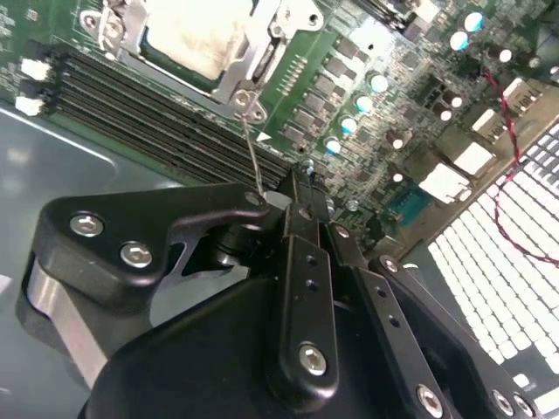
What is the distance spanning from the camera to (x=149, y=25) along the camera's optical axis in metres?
0.163

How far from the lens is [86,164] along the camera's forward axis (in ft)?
0.636

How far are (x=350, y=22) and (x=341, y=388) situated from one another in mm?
163

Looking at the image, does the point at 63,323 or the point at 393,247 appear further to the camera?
the point at 393,247

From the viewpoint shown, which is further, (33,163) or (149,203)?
(33,163)

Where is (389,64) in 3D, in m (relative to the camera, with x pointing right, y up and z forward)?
(0.058, 0.075, 0.179)

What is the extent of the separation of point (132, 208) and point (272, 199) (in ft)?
0.188

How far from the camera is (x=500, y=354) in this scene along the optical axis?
13.7 cm

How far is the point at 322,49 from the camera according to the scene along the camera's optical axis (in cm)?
17.5

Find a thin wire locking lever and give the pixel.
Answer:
(251, 153)

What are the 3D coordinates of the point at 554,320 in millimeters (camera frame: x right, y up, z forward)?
(101, -41, 125)

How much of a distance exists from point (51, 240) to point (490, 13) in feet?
0.668

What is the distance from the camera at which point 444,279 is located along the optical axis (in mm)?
179

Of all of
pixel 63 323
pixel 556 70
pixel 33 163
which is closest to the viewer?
pixel 63 323

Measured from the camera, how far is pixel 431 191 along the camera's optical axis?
187 mm

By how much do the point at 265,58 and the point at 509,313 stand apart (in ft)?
0.523

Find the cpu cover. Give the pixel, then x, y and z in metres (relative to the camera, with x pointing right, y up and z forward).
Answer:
(263,44), at (-0.007, 0.080, 0.169)

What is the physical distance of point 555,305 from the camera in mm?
127

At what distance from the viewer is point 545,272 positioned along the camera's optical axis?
13.5cm
